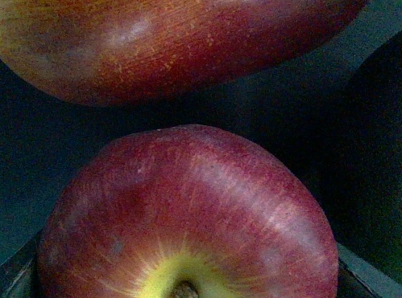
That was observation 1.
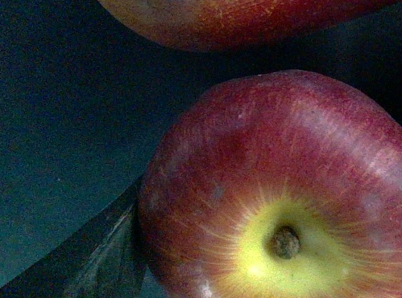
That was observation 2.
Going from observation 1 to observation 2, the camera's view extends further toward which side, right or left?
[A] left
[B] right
[A] left

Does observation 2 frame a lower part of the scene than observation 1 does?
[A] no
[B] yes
[B] yes

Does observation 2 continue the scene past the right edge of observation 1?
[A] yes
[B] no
[B] no

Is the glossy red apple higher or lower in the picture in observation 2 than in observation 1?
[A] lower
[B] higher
[B] higher

